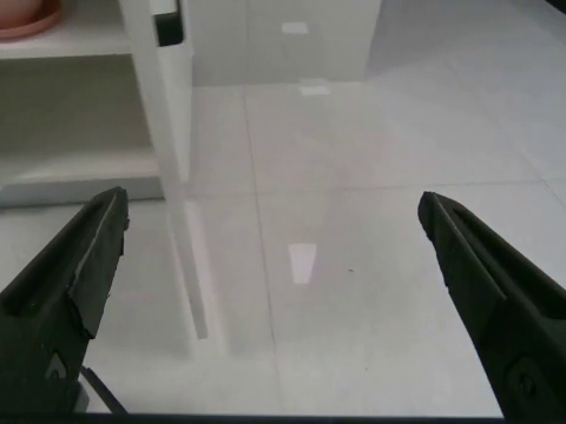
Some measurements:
So which is further, the spot at pixel (326,392) or the spot at pixel (40,78)? the spot at pixel (40,78)
From the camera, how far is the spot at pixel (84,86)? A rough figure will do. 99 cm
Please estimate how far the spot at pixel (364,184) lies from the spot at pixel (172,403). A rough figure will do. 66 cm
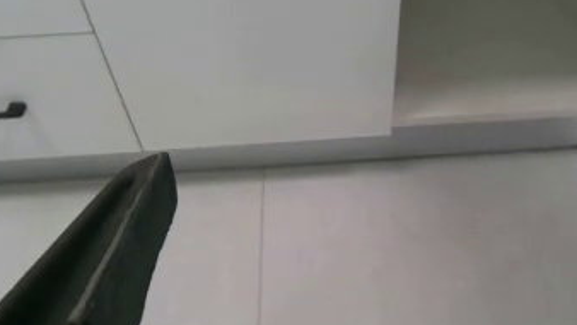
From the camera, how far is the spot at pixel (106,86)? A rough figure will do. 81 cm
Please estimate how far the spot at pixel (379,48) lies from the spot at pixel (303,218). A rough figure will do. 30 cm
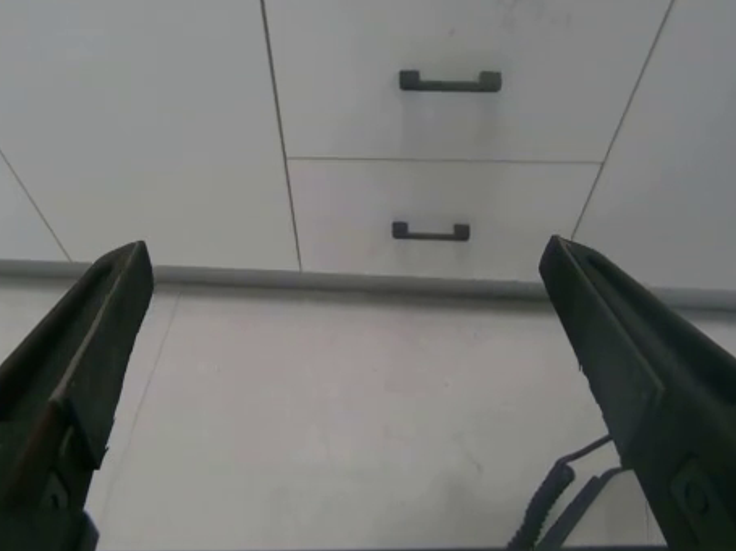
From the camera, how far is the spot at pixel (279,380)? A rough figure will do. 81 cm
Please estimate how far the spot at pixel (236,456) lies from the spot at pixel (683,252). A rough figure will do. 67 cm
